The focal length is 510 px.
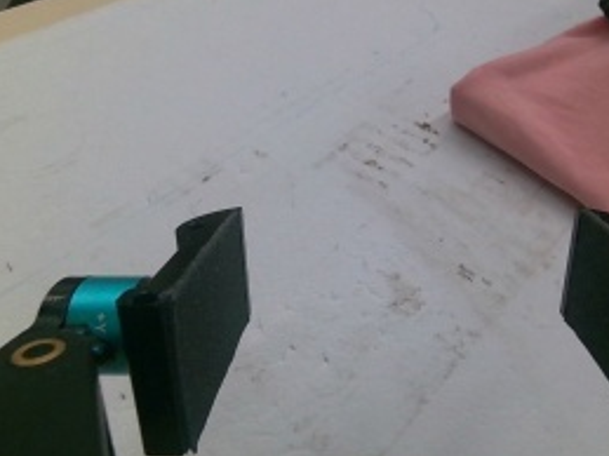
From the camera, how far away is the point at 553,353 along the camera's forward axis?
193 millimetres

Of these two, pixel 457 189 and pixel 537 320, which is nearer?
pixel 537 320

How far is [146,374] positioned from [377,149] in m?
0.222

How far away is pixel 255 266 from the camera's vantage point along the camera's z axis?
23.1 cm

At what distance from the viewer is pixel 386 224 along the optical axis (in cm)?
24.3

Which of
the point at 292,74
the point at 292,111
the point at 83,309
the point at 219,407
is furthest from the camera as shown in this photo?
the point at 292,74

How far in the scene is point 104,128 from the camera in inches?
11.90

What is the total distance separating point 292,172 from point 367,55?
0.125 metres

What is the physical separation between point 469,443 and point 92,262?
0.175 meters

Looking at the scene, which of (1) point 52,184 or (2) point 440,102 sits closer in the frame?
(1) point 52,184

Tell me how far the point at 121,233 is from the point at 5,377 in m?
0.187

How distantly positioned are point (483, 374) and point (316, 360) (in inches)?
2.55

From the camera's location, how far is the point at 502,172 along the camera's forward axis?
26.3 cm

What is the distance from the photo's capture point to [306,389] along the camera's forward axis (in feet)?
0.627

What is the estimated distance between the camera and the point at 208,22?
0.380 meters

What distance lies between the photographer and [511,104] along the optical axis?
26.2cm

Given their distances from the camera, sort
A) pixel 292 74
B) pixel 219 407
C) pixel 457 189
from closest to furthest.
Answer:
1. pixel 219 407
2. pixel 457 189
3. pixel 292 74

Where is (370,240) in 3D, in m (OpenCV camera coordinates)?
(0.031, 0.006, 0.236)

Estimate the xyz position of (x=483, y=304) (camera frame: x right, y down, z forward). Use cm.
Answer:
(7.6, 3.3, 21.0)

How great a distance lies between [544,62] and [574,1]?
6.29 inches

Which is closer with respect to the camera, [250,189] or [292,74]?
[250,189]

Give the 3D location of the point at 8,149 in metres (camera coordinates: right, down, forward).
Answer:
(-0.158, -0.042, 0.293)

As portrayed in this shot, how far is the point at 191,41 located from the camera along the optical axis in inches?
14.32
